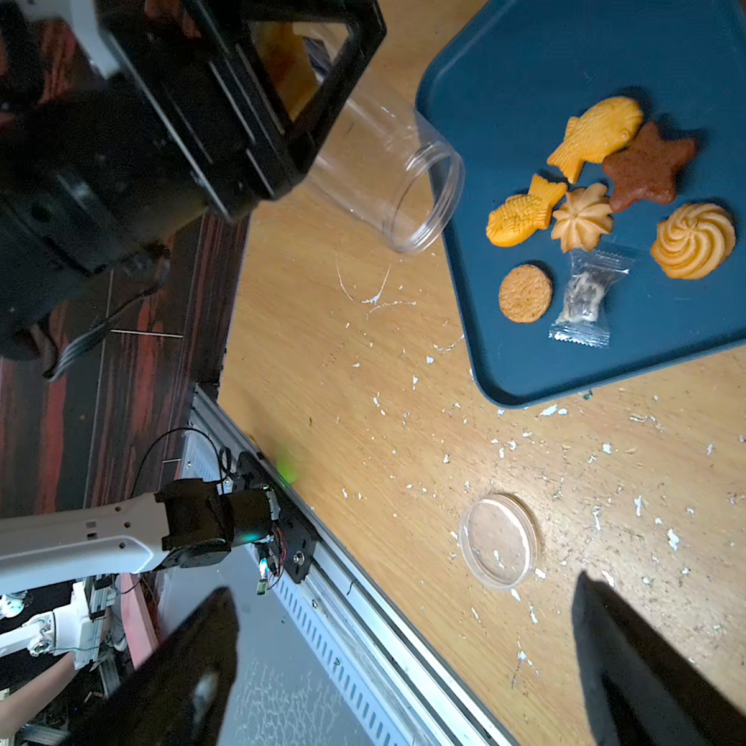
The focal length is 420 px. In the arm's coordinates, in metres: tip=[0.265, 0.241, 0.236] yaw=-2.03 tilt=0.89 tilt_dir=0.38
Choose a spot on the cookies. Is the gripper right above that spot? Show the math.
Cookies: pixel (595, 193)
Spot straight below the gripper: (651, 482)
Gap right in the image ≈ -0.022 m
Gap up in the image ≈ 0.178 m
Image right, in the arm's axes = (cos(yaw), sin(yaw)) = (cos(-2.03), sin(-2.03)) = (-0.443, -0.896)
Image up, in the arm's axes = (-sin(yaw), cos(yaw)) = (0.896, -0.443)
Move = gap right × image right + gap up × image up = -0.022 × (-0.443, -0.896) + 0.178 × (0.896, -0.443) = (0.169, -0.059) m
Target = tip + move = (0.265, 0.241) + (0.169, -0.059) = (0.434, 0.182) m
Length of the move = √(0.169² + (-0.059)²) = 0.179 m
Lined up (within 0.02 m)? 0.179 ≥ 0.02, so no
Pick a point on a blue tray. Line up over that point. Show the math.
Blue tray: pixel (687, 319)
Spot straight below the gripper: (651, 482)
Gap right in the image ≈ 0.024 m
Gap up in the image ≈ 0.093 m
Image right, in the arm's axes = (cos(yaw), sin(yaw)) = (cos(-2.03), sin(-2.03)) = (-0.443, -0.896)
Image up, in the arm's axes = (-sin(yaw), cos(yaw)) = (0.896, -0.443)
Move = gap right × image right + gap up × image up = 0.024 × (-0.443, -0.896) + 0.093 × (0.896, -0.443) = (0.073, -0.063) m
Target = tip + move = (0.265, 0.241) + (0.073, -0.063) = (0.338, 0.178) m
Length of the move = √(0.073² + (-0.063)²) = 0.096 m
Lined up before moving (within 0.02 m)? 0.096 ≥ 0.02, so no
